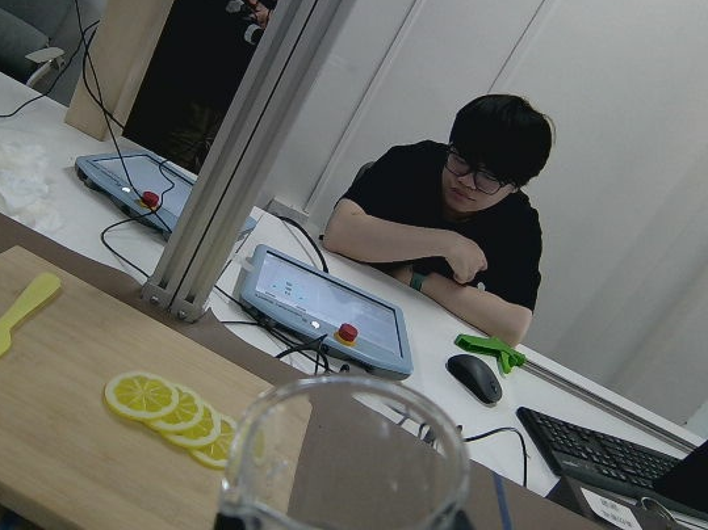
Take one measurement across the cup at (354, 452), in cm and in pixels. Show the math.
Actual size ≈ 6.7 cm
Edges: (230, 452), (465, 452)
Size in the image = 465 - 230 = 235 px
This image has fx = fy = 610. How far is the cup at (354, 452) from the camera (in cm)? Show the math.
Distance = focal length * actual size / size in the image = 610 * 6.7 / 235 = 17.4 cm
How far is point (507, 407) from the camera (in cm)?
105.1
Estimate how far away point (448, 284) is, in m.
1.32
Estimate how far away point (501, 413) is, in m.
1.02
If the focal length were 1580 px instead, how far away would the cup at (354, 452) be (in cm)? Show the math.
Distance = focal length * actual size / size in the image = 1580 * 6.7 / 235 = 45.0 cm
